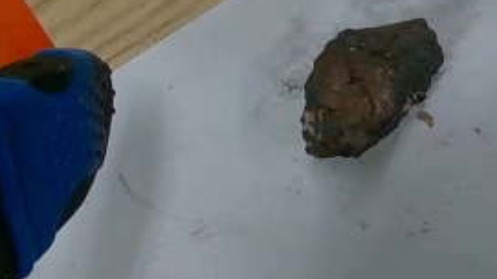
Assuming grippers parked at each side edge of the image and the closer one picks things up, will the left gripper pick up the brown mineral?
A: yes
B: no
B

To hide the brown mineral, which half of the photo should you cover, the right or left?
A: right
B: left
A

